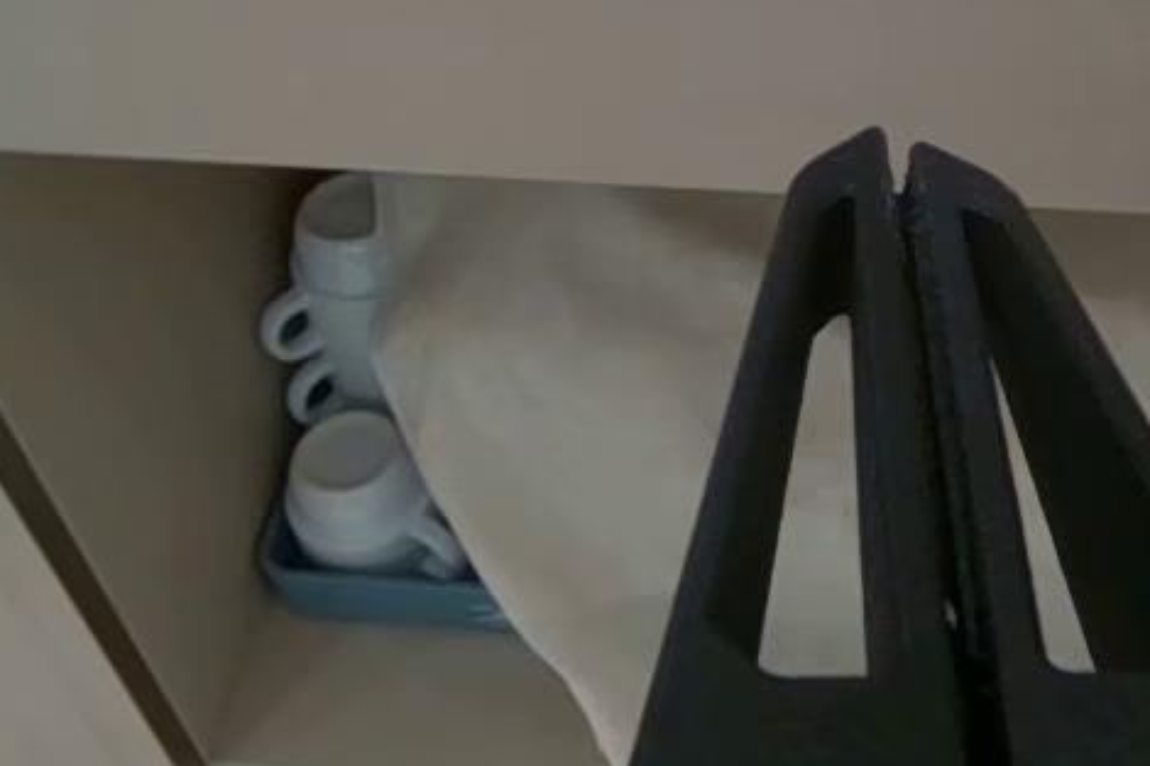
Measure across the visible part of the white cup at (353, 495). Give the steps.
Actual span ≈ 7.9 cm
Opposite edges: (317, 427), (393, 572)
Span in the image = √((393 - 317)² + (572 - 427)²) = 164 px
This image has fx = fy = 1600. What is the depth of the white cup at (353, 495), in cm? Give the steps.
Depth = focal length · actual span / span in the image = 1600 · 7.9 / 164 = 77.1 cm
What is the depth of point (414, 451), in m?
0.718
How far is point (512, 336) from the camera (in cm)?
70.5
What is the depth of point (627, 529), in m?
0.708
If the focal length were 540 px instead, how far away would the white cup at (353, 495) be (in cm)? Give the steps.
Depth = focal length · actual span / span in the image = 540 · 7.9 / 164 = 26.0 cm
